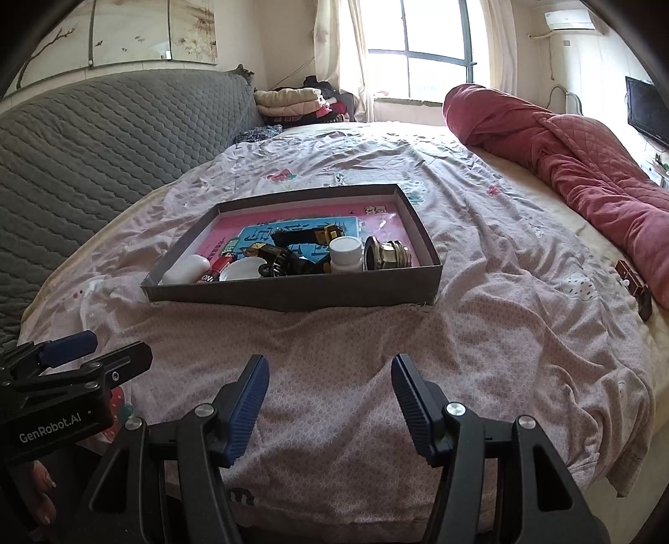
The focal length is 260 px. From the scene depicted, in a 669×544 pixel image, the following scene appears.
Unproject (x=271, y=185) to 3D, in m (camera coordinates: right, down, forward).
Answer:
(-0.136, -0.240, 0.529)

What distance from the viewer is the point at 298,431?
0.140 meters

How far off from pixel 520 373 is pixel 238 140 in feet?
5.181

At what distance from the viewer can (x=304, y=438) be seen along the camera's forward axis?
0.136 meters

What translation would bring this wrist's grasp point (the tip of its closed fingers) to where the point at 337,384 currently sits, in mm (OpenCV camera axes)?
(3, 27, 40)

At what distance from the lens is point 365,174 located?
0.530 meters

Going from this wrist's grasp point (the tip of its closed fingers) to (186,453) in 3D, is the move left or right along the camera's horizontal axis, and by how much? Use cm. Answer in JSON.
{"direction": "left", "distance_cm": 4.1}

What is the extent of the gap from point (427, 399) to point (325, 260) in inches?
6.29

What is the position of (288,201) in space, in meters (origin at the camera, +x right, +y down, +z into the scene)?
(-0.069, -0.146, 0.390)

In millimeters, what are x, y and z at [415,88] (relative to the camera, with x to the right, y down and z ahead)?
(1112, -2711, 2460)

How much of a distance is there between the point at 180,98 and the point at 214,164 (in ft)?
1.852

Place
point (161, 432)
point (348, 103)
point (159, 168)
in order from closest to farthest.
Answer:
point (161, 432), point (159, 168), point (348, 103)

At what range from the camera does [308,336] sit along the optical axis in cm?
20.3

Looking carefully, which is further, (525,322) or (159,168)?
(159,168)

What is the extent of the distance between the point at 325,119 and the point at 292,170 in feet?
4.849

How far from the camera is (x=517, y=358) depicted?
0.148 metres

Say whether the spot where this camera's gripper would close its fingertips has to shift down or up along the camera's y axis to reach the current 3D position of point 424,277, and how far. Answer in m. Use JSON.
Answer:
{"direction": "up", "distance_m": 0.049}

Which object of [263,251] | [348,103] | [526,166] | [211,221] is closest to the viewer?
[263,251]

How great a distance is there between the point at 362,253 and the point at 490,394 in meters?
0.144

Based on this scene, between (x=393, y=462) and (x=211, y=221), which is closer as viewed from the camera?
(x=393, y=462)

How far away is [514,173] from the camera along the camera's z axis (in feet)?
1.919

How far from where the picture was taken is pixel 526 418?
0.060 m

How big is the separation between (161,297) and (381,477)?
25.5 centimetres

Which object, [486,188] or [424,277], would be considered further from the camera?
[486,188]

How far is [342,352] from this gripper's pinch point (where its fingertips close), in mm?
61

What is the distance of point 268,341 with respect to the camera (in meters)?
0.203

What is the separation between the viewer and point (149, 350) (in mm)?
130
